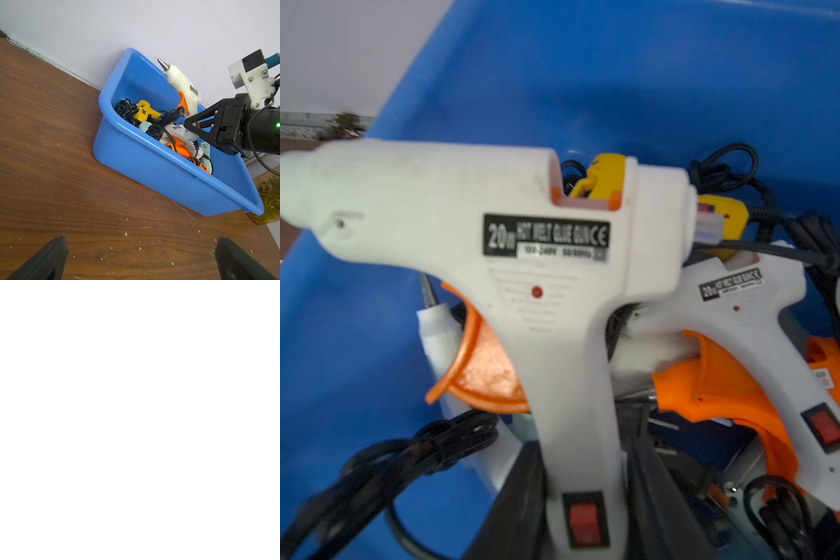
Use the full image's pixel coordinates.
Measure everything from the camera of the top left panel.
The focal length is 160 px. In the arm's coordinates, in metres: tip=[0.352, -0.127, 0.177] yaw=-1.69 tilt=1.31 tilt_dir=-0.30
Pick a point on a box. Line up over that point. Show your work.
Box: pixel (156, 165)
Where the gripper would land: (63, 278)
Gap right in the picture: about 0.087 m
Gap up in the picture: about 0.143 m
Picture right, in the arm's axes = (cos(yaw), sin(yaw)) = (cos(-1.69), sin(-1.69)) = (-0.119, -0.993)
Picture up, in the arm's axes = (-sin(yaw), cos(yaw)) = (0.993, -0.119)
Move = gap right * picture right + gap up * picture up = 0.087 * (-0.119, -0.993) + 0.143 * (0.993, -0.119) = (0.132, -0.103) m
Goal = tip + move = (0.352, -0.127) + (0.132, -0.103) = (0.484, -0.230) m
Distance to move = sqrt(0.132^2 + (-0.103)^2) = 0.167 m
Lined up before moving (within 0.02 m)? 0.167 >= 0.02, so no
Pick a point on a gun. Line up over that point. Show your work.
Gun: pixel (180, 82)
Where the gripper would land: (63, 278)
Gap right in the picture: about 0.075 m
Gap up in the picture: about 0.252 m
Picture right, in the arm's axes = (cos(yaw), sin(yaw)) = (cos(-1.69), sin(-1.69)) = (-0.119, -0.993)
Picture up, in the arm's axes = (-sin(yaw), cos(yaw)) = (0.993, -0.119)
Move = gap right * picture right + gap up * picture up = 0.075 * (-0.119, -0.993) + 0.252 * (0.993, -0.119) = (0.241, -0.104) m
Goal = tip + move = (0.352, -0.127) + (0.241, -0.104) = (0.593, -0.231) m
Distance to move = sqrt(0.241^2 + (-0.104)^2) = 0.262 m
Lined up before moving (within 0.02 m)? 0.262 >= 0.02, so no
